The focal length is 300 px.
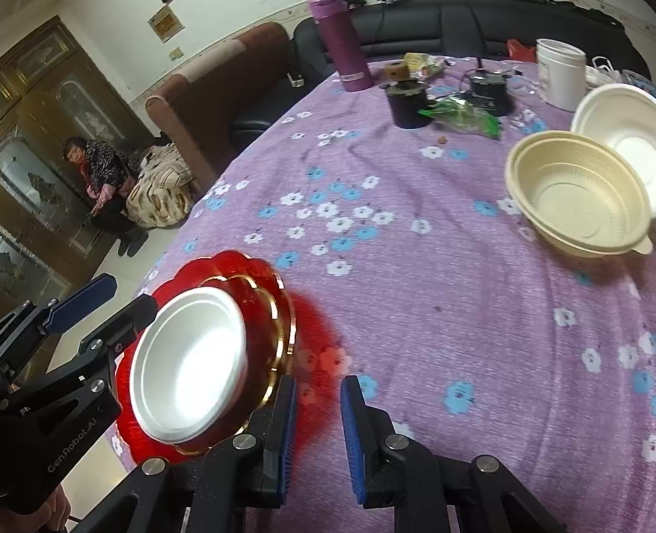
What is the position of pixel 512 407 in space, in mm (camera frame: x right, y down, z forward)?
(123, 87, 152)

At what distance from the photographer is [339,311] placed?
0.782 feet

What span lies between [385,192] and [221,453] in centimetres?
28.8

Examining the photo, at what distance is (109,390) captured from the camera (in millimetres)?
87

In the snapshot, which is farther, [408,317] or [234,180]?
[234,180]

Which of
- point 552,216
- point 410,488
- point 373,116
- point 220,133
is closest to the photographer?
point 410,488

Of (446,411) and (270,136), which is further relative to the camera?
(270,136)

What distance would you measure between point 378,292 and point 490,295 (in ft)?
0.300

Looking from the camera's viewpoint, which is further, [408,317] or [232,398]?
[408,317]

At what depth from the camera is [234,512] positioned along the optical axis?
4.7cm

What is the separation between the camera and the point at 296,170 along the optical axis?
1.257 ft

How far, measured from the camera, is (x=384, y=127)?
391 mm

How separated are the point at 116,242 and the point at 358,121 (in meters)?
2.908

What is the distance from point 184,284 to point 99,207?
7.310 feet

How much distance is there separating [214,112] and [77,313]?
4.497 ft

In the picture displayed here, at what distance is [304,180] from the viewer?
0.368 m

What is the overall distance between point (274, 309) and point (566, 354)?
0.223 meters

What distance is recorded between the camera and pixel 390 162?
0.333 m

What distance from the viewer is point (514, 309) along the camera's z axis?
191 millimetres

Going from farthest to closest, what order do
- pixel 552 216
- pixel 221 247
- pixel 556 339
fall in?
pixel 221 247, pixel 552 216, pixel 556 339

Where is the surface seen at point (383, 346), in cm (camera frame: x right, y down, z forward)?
(4.1, 5.8, 21.1)

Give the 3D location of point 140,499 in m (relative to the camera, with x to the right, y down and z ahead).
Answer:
(-0.045, 0.054, 0.044)

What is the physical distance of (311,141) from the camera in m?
0.426
